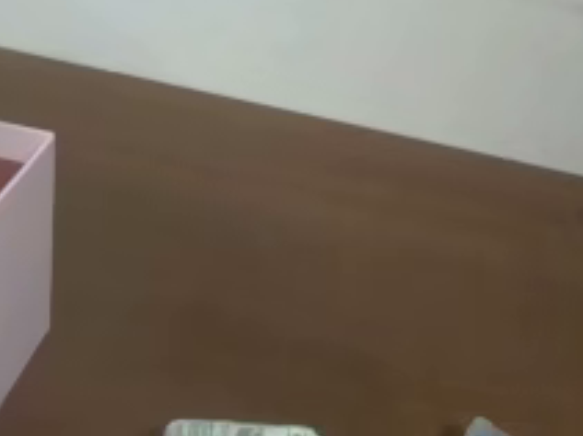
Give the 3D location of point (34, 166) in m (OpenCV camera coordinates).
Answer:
(-0.091, -0.018, 0.321)

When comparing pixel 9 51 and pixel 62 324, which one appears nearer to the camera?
pixel 62 324

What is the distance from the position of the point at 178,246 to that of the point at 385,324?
0.11m

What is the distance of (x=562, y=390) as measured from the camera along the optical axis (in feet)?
1.34

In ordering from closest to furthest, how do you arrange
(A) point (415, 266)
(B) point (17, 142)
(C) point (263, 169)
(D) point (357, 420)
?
(B) point (17, 142), (D) point (357, 420), (A) point (415, 266), (C) point (263, 169)

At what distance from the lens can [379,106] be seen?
625mm

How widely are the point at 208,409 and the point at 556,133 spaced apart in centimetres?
36.0

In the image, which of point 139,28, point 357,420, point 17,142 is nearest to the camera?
point 17,142

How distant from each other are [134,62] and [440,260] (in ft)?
0.91

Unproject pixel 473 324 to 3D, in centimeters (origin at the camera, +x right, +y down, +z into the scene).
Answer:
(9.1, 5.3, 44.5)

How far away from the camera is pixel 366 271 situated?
470 mm

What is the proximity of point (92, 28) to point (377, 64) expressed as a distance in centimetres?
20.1

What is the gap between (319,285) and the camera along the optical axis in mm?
452

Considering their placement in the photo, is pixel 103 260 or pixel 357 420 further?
pixel 103 260

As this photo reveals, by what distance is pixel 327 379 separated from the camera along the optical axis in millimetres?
390

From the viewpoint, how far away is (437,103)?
617 millimetres

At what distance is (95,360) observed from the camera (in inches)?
14.74

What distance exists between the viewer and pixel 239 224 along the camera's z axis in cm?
49.1

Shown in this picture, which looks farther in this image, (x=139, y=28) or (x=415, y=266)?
(x=139, y=28)

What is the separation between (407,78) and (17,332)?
35.4 cm

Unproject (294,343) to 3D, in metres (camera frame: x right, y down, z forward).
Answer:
(0.002, 0.057, 0.408)

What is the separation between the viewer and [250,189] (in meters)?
0.53

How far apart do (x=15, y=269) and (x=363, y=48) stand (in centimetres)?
34.6
